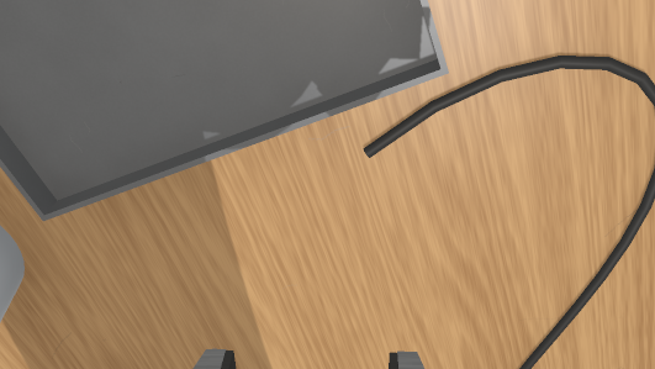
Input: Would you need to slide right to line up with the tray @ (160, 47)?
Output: No.
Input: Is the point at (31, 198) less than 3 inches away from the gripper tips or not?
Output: No.
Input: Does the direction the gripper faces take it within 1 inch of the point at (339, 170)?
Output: Yes.
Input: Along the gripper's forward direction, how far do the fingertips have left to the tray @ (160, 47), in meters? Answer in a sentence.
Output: The tray @ (160, 47) lies ahead of the gripper tips, along the gripper axis, by 0.127 meters.
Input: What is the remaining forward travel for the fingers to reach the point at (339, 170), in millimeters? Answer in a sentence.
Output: Counting only the direction the gripper points, the point at (339, 170) is ahead of the jaw tips by 130 millimeters.
